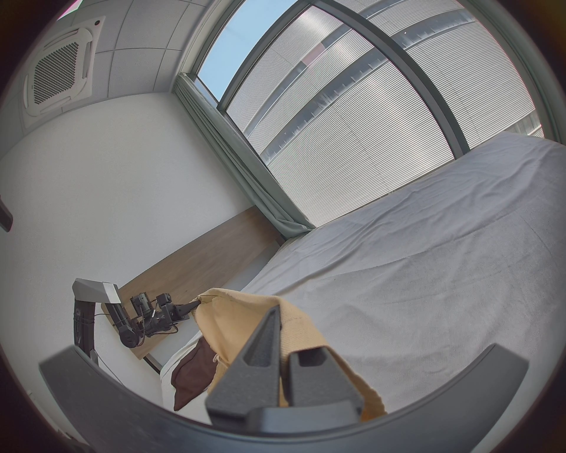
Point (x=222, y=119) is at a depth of 124.8 cm.
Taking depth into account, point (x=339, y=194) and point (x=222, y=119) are 130.9 cm apart.
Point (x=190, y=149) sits 131.2 cm from the camera.
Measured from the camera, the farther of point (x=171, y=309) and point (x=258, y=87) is point (x=258, y=87).
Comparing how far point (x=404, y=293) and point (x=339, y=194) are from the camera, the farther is point (x=339, y=194).
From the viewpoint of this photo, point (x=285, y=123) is 111.2 cm away.
